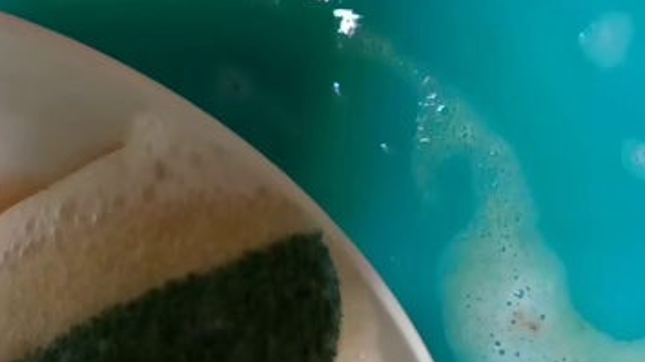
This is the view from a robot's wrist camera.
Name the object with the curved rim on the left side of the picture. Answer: A plate or shallow dish.
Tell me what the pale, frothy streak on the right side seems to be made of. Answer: It seems to be made of soap suds.
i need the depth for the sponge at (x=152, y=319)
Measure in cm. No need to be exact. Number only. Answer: 8
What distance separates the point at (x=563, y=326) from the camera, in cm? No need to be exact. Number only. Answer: 11
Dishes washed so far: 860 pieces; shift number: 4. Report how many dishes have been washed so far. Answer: 860 pieces
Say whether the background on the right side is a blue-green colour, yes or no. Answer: Yes, the background on the right is blue-green.
